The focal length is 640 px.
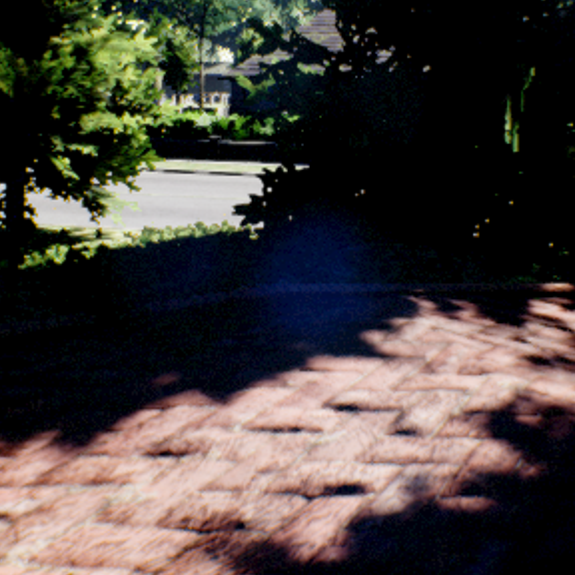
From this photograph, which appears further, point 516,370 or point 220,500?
point 516,370

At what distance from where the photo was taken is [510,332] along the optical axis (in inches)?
163

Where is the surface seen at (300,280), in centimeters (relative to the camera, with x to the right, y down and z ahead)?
(10, -8, 507)

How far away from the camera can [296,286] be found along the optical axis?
15.0 feet

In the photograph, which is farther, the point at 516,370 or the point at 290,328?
the point at 290,328

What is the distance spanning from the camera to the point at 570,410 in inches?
123

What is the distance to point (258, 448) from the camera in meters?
2.77

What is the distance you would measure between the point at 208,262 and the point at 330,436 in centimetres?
278

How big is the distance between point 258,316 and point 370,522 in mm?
1966

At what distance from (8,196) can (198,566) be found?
658cm

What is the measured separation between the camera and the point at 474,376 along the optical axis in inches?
135

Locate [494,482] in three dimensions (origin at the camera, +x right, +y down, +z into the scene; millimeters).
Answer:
(780, 706, 2585)

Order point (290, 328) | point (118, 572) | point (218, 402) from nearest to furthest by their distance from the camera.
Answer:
point (118, 572) < point (218, 402) < point (290, 328)

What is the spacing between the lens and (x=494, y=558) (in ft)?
7.26

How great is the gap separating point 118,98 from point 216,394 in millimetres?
5883

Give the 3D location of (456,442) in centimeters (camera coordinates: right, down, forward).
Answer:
(71, 62, 284)

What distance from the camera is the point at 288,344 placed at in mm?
3764

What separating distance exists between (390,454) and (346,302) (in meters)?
1.80

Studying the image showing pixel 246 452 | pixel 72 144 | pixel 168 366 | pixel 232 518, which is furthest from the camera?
pixel 72 144

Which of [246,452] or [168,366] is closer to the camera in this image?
[246,452]

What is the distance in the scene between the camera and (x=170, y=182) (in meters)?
19.9

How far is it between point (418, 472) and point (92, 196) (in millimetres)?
6386

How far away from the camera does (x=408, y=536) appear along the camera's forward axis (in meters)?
2.30
